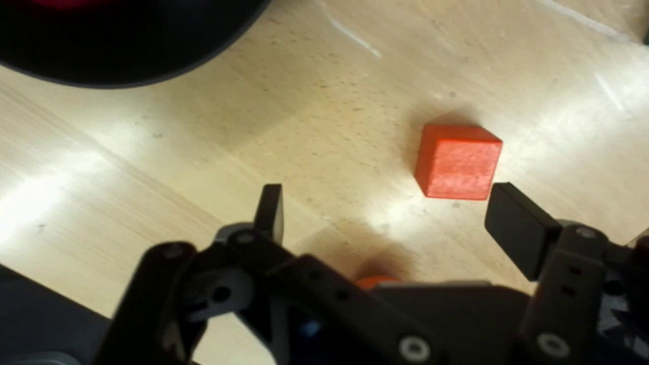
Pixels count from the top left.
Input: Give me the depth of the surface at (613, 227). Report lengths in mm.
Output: From the viewpoint of this photo, the surface at (613, 227) is 257 mm away.
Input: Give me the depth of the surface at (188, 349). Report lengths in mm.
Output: From the viewpoint of this photo, the surface at (188, 349) is 88 mm away.
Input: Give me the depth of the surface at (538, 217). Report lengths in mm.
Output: From the viewpoint of this photo, the surface at (538, 217) is 128 mm away.
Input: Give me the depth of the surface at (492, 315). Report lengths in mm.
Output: From the viewpoint of this photo, the surface at (492, 315) is 84 mm away.
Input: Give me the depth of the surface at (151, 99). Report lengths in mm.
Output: From the viewpoint of this photo, the surface at (151, 99) is 214 mm away.
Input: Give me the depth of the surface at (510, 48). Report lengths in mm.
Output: From the viewpoint of this photo, the surface at (510, 48) is 207 mm away.
